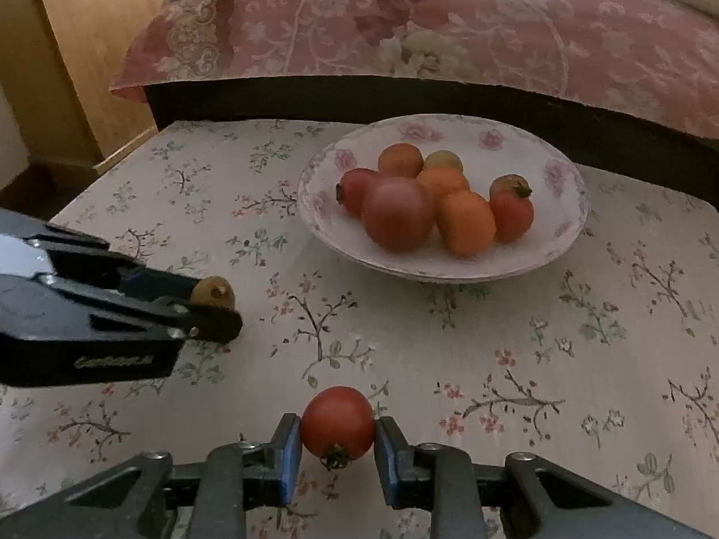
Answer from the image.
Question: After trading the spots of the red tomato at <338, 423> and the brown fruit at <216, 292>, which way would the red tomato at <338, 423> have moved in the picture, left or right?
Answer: left

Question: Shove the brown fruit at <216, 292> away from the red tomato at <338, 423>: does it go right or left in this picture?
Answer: left

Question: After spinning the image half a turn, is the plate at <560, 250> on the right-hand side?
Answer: no

